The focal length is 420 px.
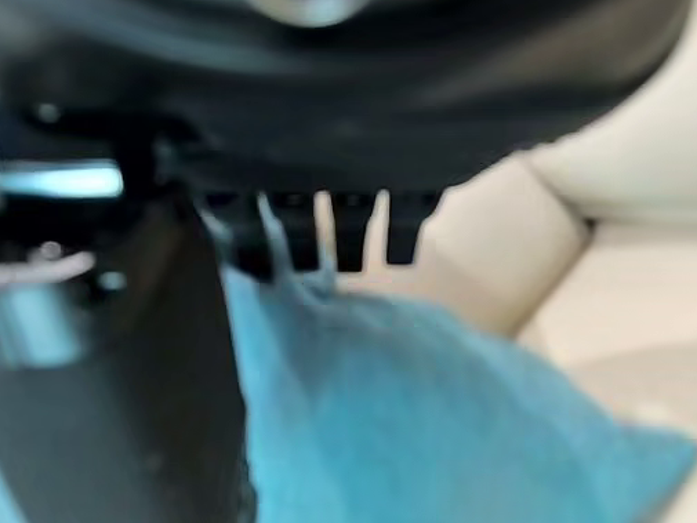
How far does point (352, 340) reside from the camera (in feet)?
0.454

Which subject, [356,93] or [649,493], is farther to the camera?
[649,493]

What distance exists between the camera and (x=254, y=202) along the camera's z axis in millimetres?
111

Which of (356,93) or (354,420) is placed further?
(354,420)

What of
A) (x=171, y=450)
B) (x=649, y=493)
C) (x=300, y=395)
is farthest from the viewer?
(x=649, y=493)

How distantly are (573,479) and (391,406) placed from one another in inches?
3.65

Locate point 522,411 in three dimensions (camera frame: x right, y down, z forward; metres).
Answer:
(0.069, 0.060, 0.164)

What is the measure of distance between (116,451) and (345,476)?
0.249ft

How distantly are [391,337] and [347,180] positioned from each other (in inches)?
3.24

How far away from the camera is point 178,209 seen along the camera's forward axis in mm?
67

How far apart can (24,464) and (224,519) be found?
0.038m

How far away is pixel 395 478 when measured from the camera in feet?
0.425

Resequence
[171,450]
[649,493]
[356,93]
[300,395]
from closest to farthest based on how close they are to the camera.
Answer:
[356,93]
[171,450]
[300,395]
[649,493]

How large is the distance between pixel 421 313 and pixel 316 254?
0.053 m

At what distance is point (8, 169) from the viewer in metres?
0.060

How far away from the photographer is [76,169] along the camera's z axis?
0.198ft

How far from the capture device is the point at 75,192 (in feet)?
0.200

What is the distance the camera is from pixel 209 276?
7.3cm

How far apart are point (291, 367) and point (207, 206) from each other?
54 millimetres

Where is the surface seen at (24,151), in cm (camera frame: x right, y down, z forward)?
(-4.6, -1.6, 5.9)

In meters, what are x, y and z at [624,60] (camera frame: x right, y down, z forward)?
(0.034, -0.025, 0.052)

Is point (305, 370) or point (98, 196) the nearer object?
point (98, 196)

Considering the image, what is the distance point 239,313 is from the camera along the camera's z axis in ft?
0.398
